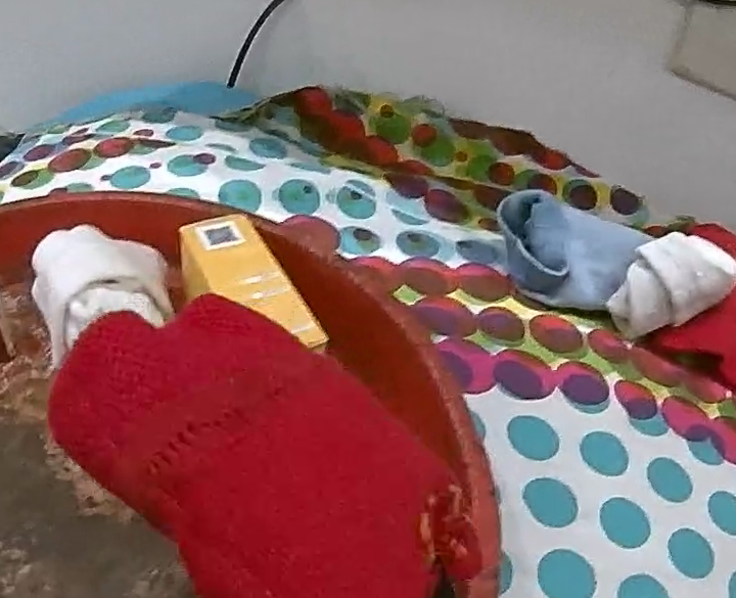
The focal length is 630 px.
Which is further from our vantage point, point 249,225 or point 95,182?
point 95,182

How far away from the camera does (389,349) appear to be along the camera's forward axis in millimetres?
253

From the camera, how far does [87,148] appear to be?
0.37 m

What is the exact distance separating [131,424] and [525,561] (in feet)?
0.56

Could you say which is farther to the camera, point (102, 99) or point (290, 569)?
point (102, 99)

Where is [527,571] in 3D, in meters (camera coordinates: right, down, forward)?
(0.061, 0.099, 0.212)

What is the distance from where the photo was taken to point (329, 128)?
43.5 cm

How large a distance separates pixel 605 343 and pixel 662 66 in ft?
0.66

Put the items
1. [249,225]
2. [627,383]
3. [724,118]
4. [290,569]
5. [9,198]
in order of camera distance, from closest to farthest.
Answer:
[290,569] → [249,225] → [627,383] → [9,198] → [724,118]

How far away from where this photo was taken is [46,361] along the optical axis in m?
0.26

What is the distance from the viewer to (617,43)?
36.7cm

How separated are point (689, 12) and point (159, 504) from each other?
0.41m

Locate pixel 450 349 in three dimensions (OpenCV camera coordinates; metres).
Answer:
(0.040, 0.024, 0.299)

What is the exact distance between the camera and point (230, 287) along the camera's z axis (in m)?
0.23

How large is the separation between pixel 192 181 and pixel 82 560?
0.738 ft

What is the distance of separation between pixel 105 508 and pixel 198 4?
0.36m

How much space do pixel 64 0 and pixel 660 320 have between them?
482mm

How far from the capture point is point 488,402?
0.906 feet

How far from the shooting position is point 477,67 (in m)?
0.40

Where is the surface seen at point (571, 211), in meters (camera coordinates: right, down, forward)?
(0.113, -0.051, 0.336)

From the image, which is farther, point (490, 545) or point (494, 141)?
point (494, 141)

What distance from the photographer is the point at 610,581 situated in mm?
212

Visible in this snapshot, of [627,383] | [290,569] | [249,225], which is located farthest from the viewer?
[627,383]
